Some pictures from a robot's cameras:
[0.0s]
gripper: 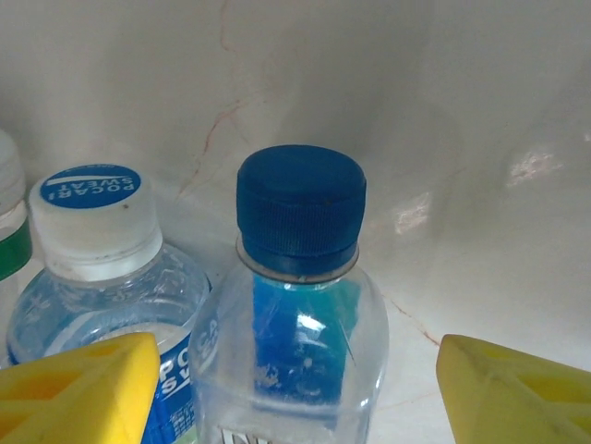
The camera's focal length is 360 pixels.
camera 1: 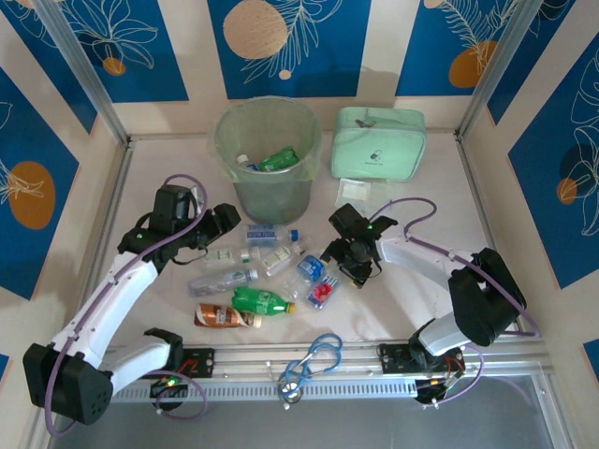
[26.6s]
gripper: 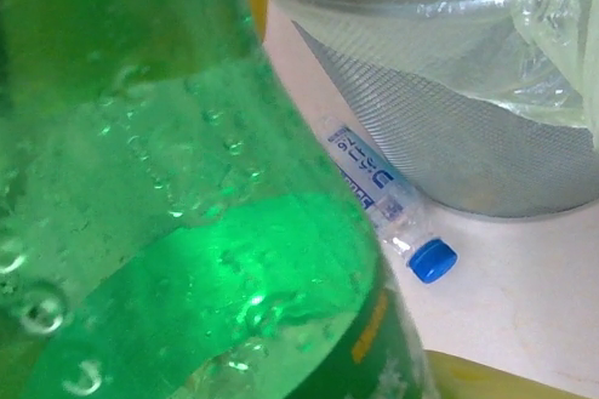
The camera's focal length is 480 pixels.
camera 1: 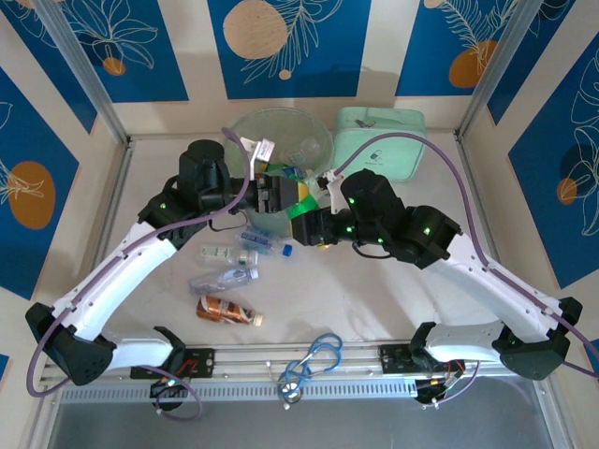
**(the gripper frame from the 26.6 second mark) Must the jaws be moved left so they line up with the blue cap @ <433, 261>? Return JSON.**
{"answer": false}

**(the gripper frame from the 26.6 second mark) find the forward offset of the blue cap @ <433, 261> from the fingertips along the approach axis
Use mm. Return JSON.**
{"answer_mm": 221}

